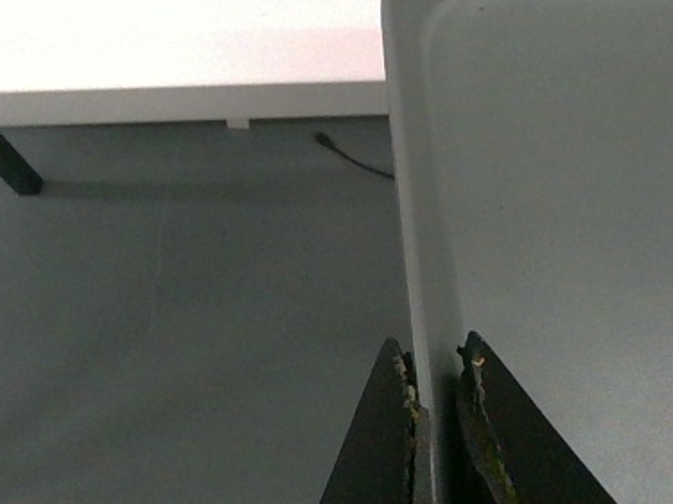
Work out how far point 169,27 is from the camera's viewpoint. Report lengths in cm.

33.1 centimeters.

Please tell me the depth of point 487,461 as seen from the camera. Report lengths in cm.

8.0 centimeters.

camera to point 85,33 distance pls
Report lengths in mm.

329 millimeters.

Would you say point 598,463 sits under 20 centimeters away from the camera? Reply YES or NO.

YES.

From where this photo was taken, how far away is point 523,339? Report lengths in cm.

10.8 centimeters.

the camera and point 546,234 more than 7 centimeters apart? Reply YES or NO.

YES.

